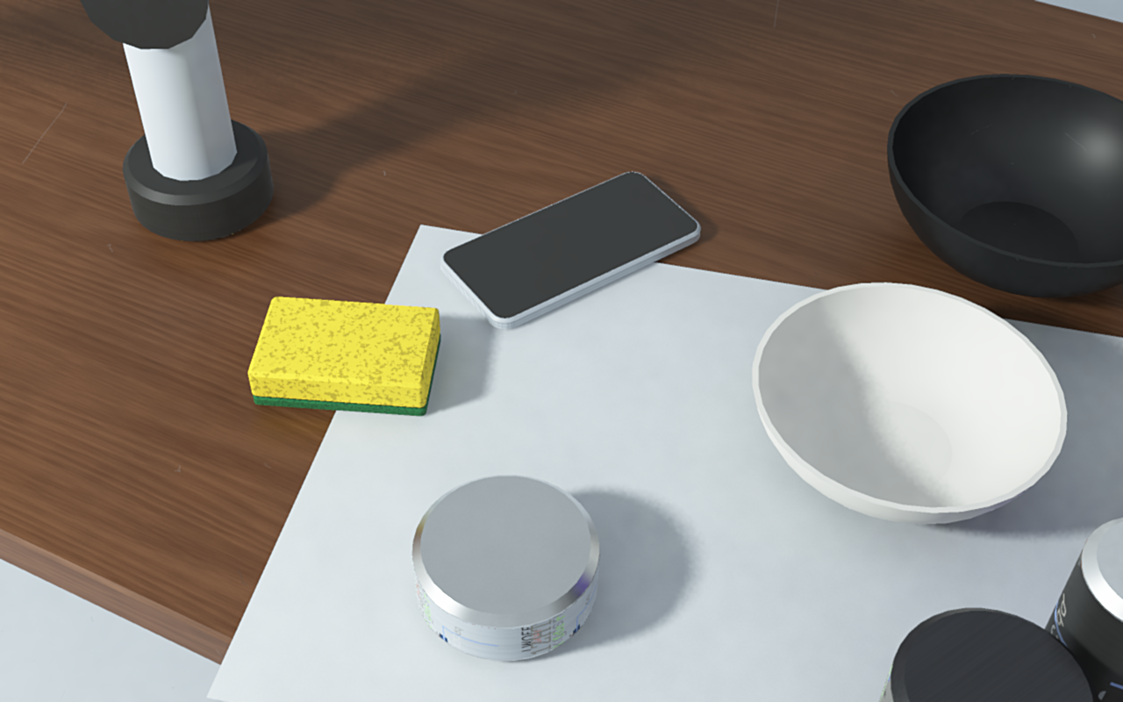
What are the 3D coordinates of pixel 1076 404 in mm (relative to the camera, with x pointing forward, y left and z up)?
(740, -274, -28)

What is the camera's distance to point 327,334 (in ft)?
2.41

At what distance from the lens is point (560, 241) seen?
81.2 cm

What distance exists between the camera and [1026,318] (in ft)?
2.58

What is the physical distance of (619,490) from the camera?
0.69 metres

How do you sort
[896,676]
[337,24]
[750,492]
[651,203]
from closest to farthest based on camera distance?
[896,676], [750,492], [651,203], [337,24]

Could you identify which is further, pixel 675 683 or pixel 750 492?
pixel 750 492

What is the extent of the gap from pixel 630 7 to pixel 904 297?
14.59 inches

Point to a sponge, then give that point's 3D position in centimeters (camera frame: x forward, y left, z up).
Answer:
(346, 356), at (72.3, 11.1, -0.3)

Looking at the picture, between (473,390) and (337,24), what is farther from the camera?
(337,24)

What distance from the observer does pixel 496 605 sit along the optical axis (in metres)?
0.60

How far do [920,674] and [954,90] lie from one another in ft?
1.48

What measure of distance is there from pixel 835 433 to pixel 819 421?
0.01 meters

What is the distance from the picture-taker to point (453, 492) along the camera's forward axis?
64.8 centimetres

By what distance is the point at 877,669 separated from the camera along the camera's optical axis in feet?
2.05

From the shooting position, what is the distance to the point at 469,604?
1.987 ft

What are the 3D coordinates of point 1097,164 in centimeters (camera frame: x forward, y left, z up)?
(84.3, -32.4, 11.3)

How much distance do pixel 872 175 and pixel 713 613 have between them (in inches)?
13.70
